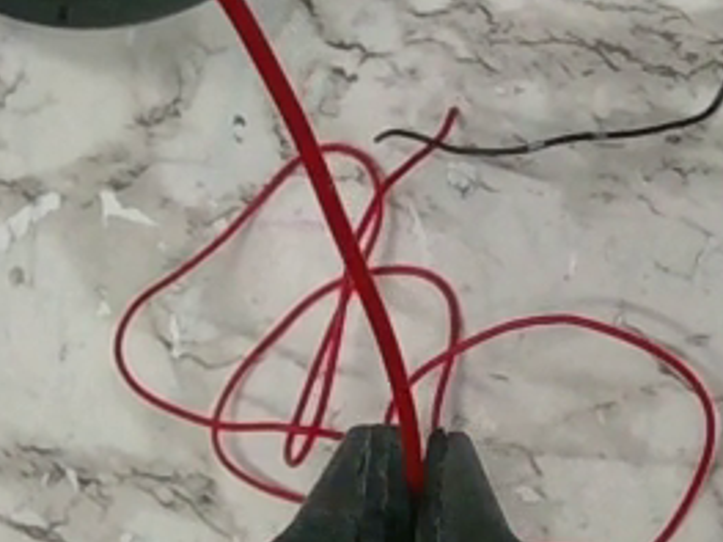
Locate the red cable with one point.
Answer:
(372, 298)

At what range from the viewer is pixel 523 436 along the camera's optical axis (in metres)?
0.271

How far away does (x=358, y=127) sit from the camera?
0.286m

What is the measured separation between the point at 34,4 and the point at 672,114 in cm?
17.3

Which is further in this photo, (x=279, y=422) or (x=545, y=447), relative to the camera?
(x=279, y=422)

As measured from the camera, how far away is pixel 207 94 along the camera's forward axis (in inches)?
12.01

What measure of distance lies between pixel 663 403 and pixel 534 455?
33mm

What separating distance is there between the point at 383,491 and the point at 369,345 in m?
0.172

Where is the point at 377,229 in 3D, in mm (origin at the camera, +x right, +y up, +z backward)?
(5, 10, -284)

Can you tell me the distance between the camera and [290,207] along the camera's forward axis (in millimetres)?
296

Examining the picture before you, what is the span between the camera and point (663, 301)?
25.3 centimetres

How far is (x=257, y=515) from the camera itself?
0.308 meters

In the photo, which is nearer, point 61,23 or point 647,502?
point 647,502

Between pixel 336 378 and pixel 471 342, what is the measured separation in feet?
0.155

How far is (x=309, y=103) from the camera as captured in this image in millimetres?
291

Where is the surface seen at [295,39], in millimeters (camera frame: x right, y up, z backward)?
(-15, 55, -292)

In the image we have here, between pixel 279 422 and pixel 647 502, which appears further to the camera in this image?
pixel 279 422

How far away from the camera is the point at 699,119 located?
24.7cm
